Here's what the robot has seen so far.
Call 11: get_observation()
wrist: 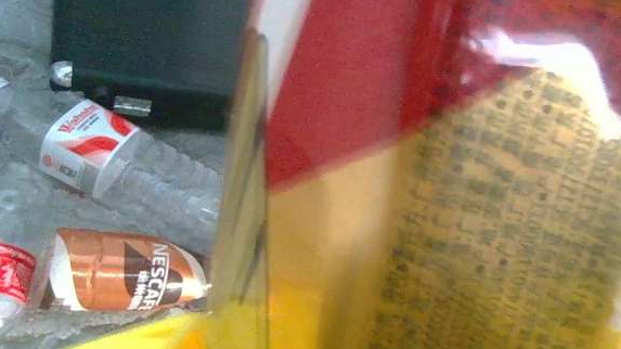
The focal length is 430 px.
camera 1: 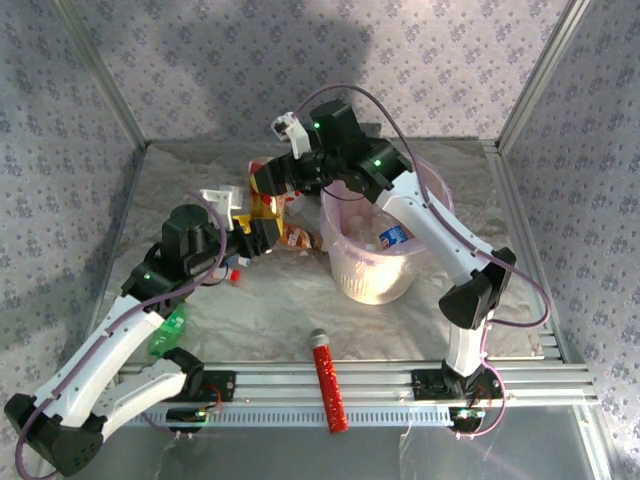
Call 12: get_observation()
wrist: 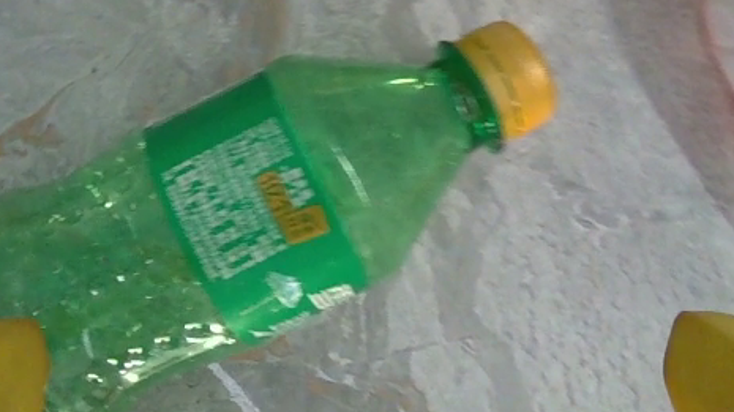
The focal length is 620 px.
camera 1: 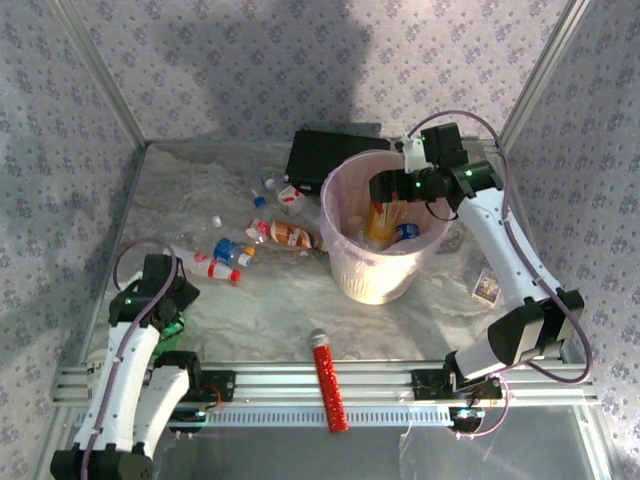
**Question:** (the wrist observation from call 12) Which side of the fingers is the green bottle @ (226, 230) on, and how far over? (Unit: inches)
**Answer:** left by 1.0 in

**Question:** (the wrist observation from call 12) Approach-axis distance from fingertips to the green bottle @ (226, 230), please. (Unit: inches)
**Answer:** about 1.4 in

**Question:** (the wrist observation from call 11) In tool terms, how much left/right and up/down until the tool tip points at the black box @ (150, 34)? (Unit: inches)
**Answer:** left by 8.2 in; up by 0.6 in

